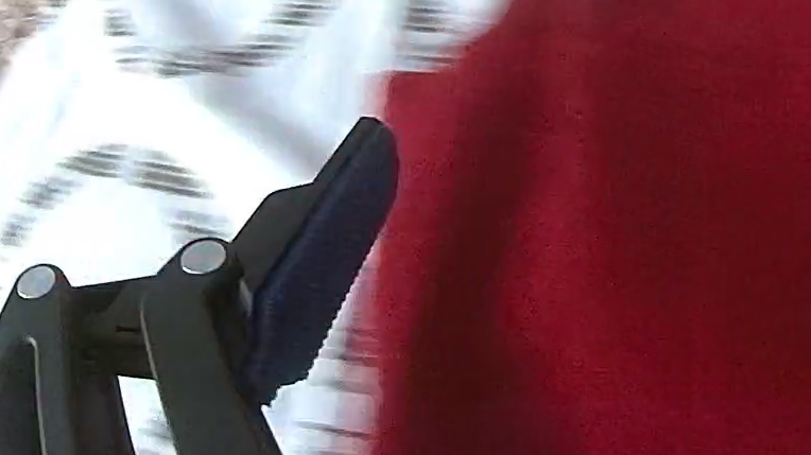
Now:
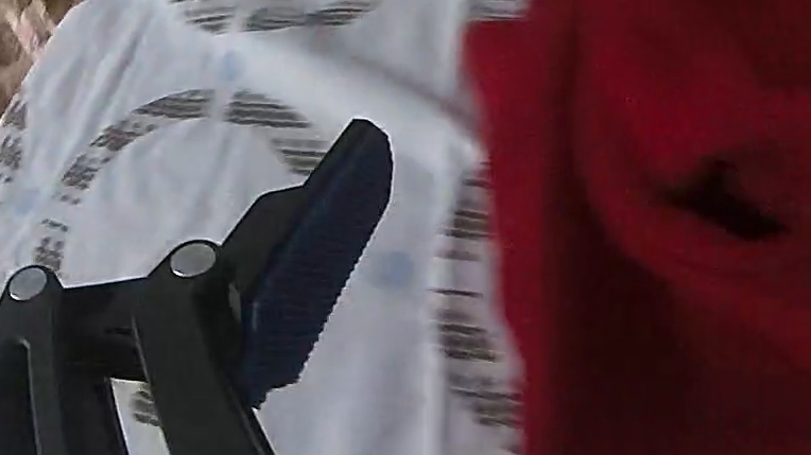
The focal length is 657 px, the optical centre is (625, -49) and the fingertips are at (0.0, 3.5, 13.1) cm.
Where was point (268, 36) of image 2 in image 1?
[176, 84]
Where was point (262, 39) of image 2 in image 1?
[171, 88]
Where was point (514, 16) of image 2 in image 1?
[446, 52]
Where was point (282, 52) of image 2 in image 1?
[187, 104]
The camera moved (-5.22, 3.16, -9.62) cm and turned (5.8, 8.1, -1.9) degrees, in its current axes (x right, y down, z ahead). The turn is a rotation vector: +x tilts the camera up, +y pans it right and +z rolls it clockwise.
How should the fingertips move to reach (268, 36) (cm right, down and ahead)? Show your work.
Same point in image 1: (176, 84)
Lens distortion: too large to triangulate
Depth by eye: about 29.6 cm
Right of the camera: about -18.1 cm
Down from the camera: about 4.3 cm
From the fingertips = (right, down, depth) - fingertips = (-18.1, 4.3, 29.6) - (0.0, 3.5, 13.1) = (-18.1, 0.8, 16.5) cm
Between the fingers? no
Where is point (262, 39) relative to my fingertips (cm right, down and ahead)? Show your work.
Same point in image 1: (171, 88)
Lens distortion: too large to triangulate
Depth by eye: about 29.5 cm
Right of the camera: about -18.4 cm
Down from the camera: about 4.5 cm
From the fingertips = (right, down, depth) - fingertips = (-18.4, 4.5, 29.5) - (0.0, 3.5, 13.1) = (-18.4, 1.0, 16.4) cm
Between the fingers? no
